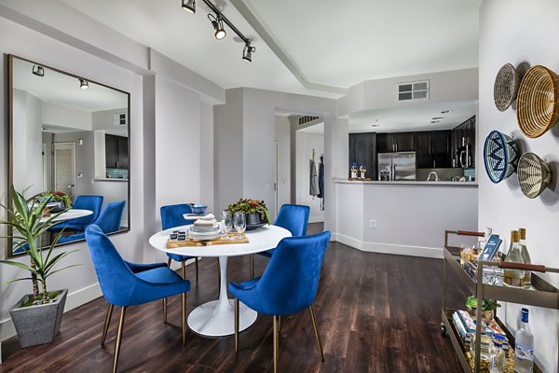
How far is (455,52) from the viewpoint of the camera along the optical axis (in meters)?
3.43

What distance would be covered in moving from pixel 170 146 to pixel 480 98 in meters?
3.16

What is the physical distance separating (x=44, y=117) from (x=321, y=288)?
2.97 meters

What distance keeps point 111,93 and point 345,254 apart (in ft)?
11.9

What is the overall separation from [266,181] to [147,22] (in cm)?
264

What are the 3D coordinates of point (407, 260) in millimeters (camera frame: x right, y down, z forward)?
(1777, 1027, 3955)

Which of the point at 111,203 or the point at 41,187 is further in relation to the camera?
the point at 111,203

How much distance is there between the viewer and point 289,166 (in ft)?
22.9

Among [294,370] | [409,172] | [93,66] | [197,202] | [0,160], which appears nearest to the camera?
[294,370]

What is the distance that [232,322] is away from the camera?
2.22 metres

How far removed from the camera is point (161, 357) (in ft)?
6.06

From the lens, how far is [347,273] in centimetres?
346

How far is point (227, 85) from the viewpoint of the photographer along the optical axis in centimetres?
429

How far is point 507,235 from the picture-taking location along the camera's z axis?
1.82m

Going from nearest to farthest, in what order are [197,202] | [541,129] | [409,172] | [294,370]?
[541,129] → [294,370] → [197,202] → [409,172]

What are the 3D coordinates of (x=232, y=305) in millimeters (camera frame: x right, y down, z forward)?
(-400, 1009, 2422)

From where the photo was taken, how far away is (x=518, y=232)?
1.42 metres

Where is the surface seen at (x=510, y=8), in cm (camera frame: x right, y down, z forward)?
(147, -113, 182)

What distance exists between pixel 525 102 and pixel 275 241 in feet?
5.42

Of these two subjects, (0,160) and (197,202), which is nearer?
(0,160)

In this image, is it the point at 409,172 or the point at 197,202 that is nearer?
the point at 197,202

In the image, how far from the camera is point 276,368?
158 cm

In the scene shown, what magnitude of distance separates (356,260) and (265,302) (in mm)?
2669
